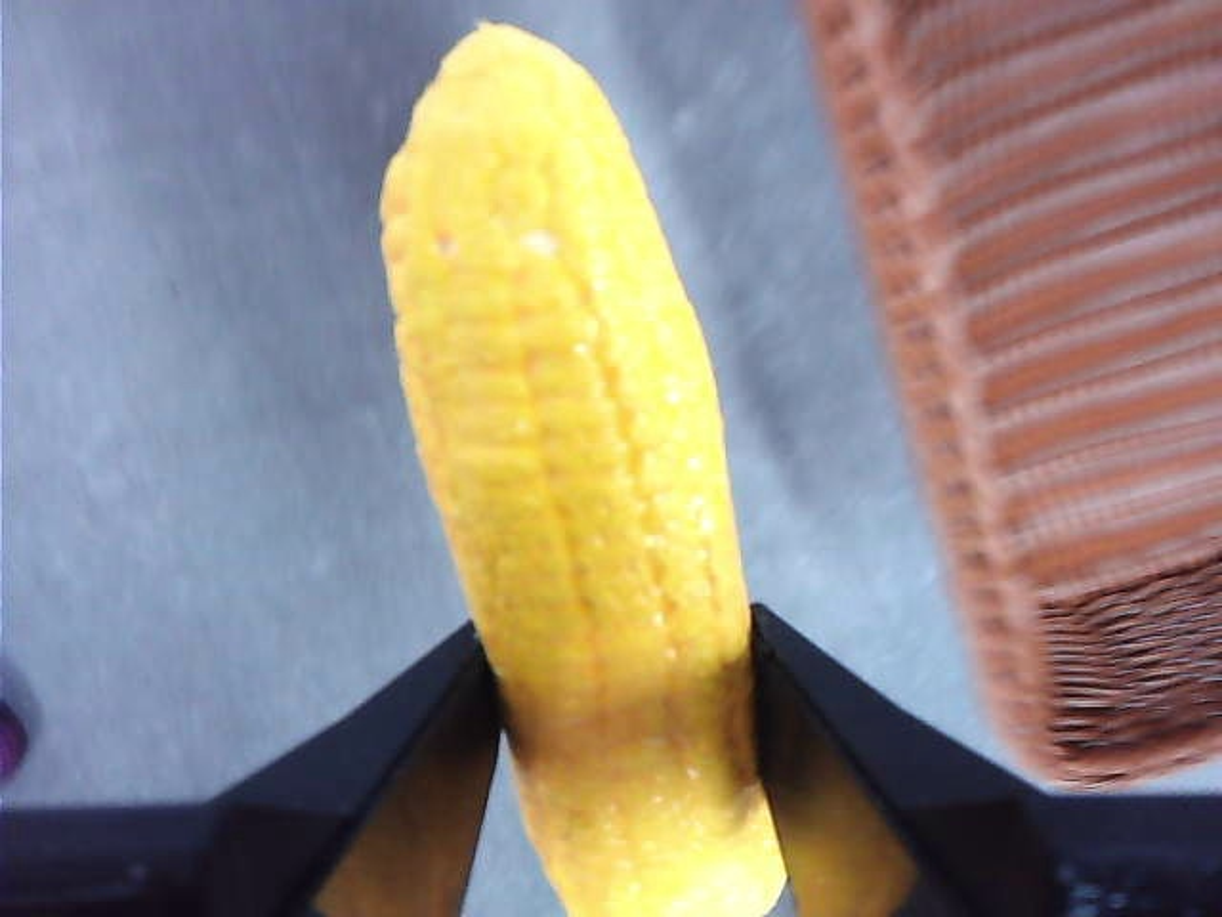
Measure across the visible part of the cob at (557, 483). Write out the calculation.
Actual span ~ 5.4 cm
Endpoints: (438, 510), (725, 447)
Apparent span = sqrt((725 - 438)**2 + (510 - 447)**2) = 294 px
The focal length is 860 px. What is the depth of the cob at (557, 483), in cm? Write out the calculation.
Distance = focal length * actual span / apparent span = 860 * 5.4 / 294 = 15.8 cm
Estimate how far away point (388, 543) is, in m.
0.393
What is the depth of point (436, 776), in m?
0.147
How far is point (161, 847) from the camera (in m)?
0.089
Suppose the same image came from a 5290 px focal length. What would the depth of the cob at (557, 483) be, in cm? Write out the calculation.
Distance = focal length * actual span / apparent span = 5290 * 5.4 / 294 = 97.2 cm
